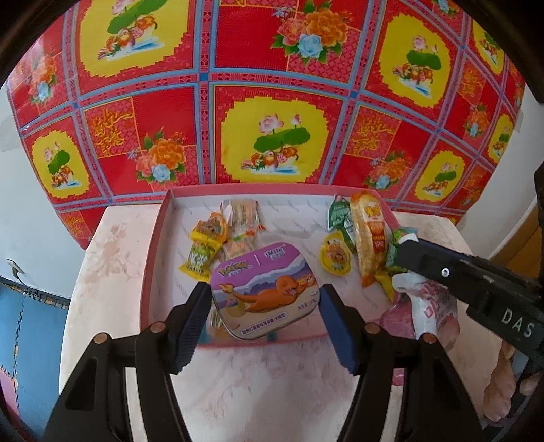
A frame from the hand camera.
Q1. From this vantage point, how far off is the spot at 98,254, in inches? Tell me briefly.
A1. The distance from the camera to the spot at 98,254 is 7.2 inches.

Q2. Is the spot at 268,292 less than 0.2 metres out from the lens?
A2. yep

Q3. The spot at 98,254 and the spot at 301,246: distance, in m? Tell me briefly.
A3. The distance of the spot at 98,254 from the spot at 301,246 is about 0.236 metres.

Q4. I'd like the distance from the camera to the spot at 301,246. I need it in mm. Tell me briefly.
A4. The estimated depth of the spot at 301,246 from the camera is 227 millimetres.

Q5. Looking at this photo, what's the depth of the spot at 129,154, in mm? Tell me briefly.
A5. The estimated depth of the spot at 129,154 from the camera is 188 millimetres.

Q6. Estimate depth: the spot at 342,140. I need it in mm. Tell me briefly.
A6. The spot at 342,140 sits 208 millimetres from the camera.

